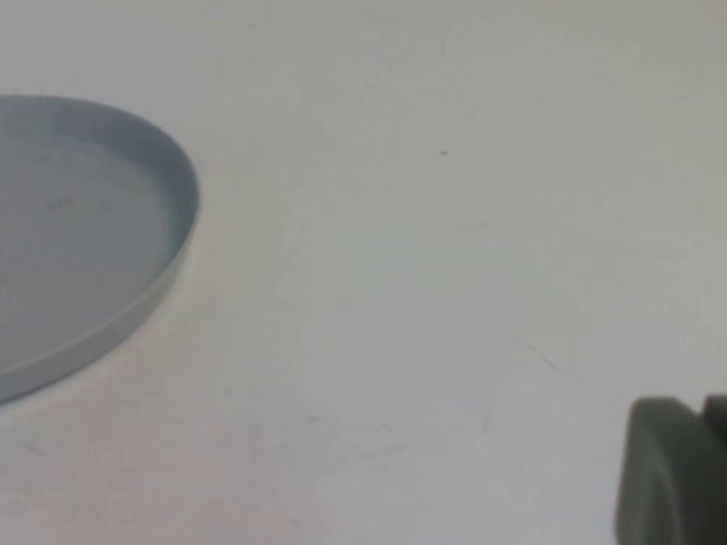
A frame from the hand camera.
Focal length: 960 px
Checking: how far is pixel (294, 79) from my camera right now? 555 mm or so.
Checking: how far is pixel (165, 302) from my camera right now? 402 mm or so.
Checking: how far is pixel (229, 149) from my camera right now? 497 mm or so.
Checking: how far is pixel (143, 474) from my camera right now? 331 mm or so.
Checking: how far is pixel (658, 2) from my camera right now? 624 mm or so.
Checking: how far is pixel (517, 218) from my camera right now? 446 mm or so.
